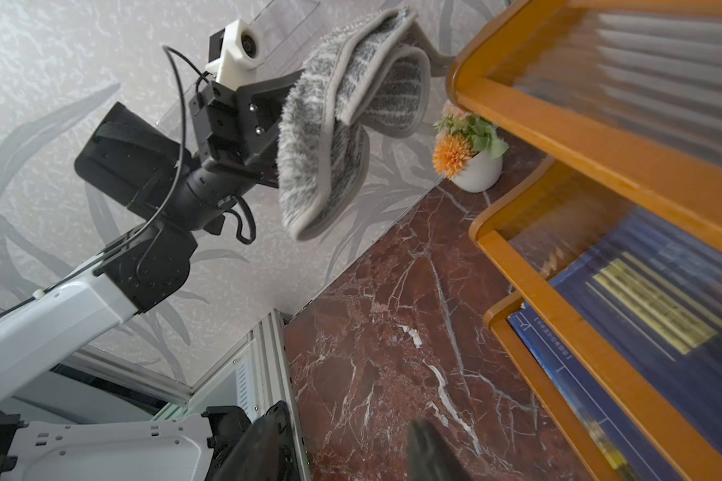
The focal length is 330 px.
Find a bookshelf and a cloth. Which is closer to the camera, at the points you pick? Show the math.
Bookshelf: pixel (594, 139), depth ≈ 14.9 cm
Cloth: pixel (339, 115), depth ≈ 21.8 cm
Depths: 14.9 < 21.8
Closer: bookshelf
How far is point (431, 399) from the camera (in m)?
0.432
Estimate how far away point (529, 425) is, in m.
0.354
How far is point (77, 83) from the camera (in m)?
0.470
